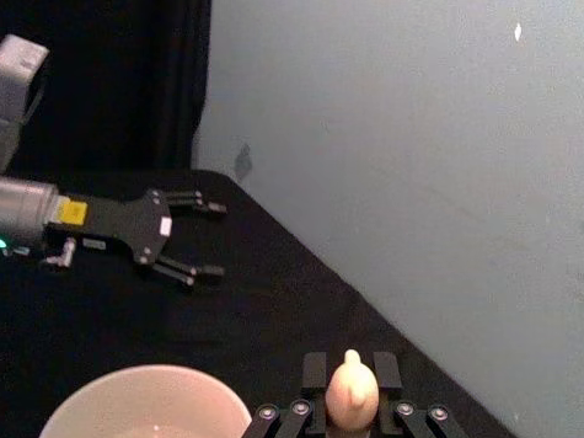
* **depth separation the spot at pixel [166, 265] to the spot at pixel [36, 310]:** 8.5 cm
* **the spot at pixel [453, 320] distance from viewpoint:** 53.2 cm
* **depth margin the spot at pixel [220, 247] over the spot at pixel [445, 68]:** 19.2 cm
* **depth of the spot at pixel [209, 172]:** 96.9 cm
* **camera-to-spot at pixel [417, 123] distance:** 55.0 cm
